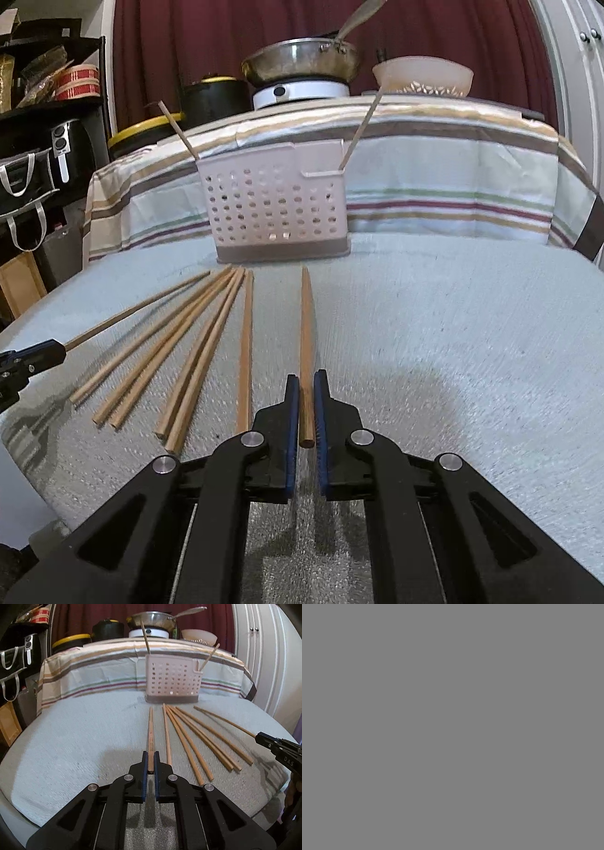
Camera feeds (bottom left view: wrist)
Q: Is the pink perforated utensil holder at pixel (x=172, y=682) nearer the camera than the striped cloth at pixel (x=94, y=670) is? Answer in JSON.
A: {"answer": true}
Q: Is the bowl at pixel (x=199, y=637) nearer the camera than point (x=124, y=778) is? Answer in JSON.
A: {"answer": false}
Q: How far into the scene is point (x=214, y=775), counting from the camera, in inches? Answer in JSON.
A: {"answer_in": 5.7}
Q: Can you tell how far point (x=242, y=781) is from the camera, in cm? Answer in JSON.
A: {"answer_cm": 12.6}
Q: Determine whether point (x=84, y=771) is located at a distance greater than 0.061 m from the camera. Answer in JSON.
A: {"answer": true}
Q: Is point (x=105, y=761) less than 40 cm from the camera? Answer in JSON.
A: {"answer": true}
